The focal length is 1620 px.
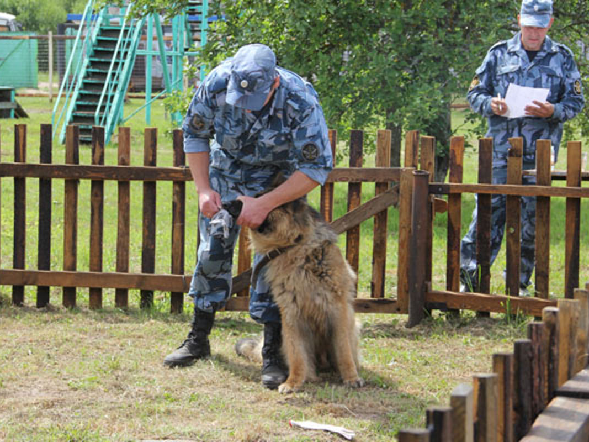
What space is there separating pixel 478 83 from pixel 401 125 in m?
7.13

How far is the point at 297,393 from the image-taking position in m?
8.48

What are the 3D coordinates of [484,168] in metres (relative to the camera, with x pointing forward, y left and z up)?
(11.32, -1.32, 0.37)

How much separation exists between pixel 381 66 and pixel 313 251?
10.4m

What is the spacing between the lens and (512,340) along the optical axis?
10.6 m

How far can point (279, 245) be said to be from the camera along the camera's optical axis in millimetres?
8726

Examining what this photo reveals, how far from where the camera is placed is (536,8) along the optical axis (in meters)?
11.6

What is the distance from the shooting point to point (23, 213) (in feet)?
39.3

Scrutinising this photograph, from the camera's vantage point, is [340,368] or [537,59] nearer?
[340,368]

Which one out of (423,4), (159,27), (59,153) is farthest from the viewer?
(159,27)

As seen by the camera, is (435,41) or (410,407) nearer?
(410,407)

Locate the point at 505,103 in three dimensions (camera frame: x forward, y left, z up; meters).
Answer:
(12.09, -1.57, 0.87)

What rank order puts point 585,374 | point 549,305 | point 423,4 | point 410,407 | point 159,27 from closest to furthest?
point 585,374 → point 410,407 → point 549,305 → point 423,4 → point 159,27

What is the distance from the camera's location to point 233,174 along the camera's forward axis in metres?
9.08

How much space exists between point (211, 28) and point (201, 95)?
483 inches

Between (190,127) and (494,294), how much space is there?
10.4ft

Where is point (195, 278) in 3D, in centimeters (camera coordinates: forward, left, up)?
(964, 59, -34)

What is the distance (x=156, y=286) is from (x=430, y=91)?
799 centimetres

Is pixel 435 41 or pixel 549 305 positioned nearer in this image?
pixel 549 305

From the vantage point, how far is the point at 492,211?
11.9 m

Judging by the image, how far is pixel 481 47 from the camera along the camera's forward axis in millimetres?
18861

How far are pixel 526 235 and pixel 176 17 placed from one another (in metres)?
26.2

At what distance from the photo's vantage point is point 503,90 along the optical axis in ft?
40.6
